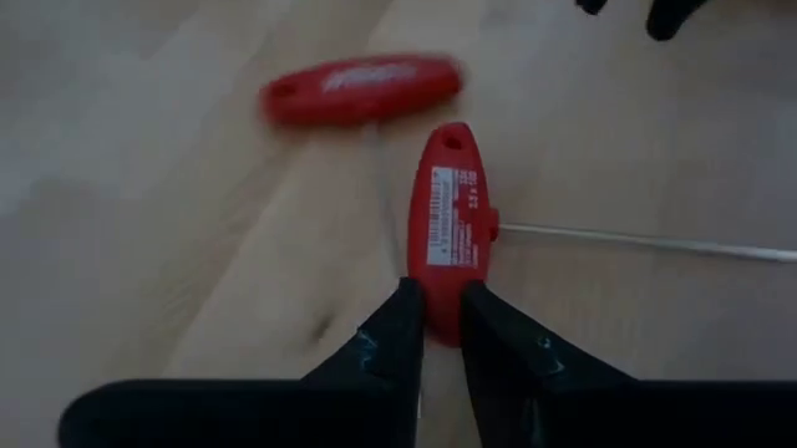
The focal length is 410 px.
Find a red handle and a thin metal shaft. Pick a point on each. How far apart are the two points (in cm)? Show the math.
Red handle: at (377, 87), depth ~ 15.3 cm
Thin metal shaft: at (706, 248), depth ~ 13.6 cm
Gap in the image plane ~ 12.8 cm
Depth gap = 15.3 - 13.6 = 1.7 cm
Distance = sqrt(gap in the image plane**2 + depth gap**2) = sqrt(12.8**2 + 1.7**2) = 12.9 cm
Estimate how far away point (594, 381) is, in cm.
5.7
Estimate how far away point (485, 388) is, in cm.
8.2
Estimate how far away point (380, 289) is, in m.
0.133
